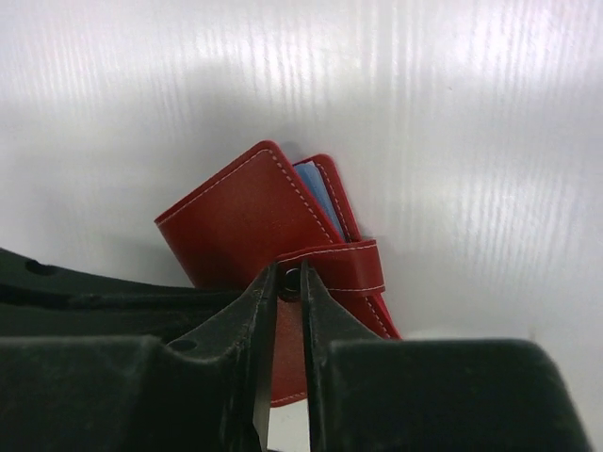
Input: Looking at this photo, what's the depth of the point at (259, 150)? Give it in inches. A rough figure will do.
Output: 5
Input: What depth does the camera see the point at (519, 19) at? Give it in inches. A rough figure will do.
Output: 5
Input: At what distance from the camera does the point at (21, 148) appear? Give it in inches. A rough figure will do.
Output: 7
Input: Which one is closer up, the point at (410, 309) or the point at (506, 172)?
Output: point at (506, 172)
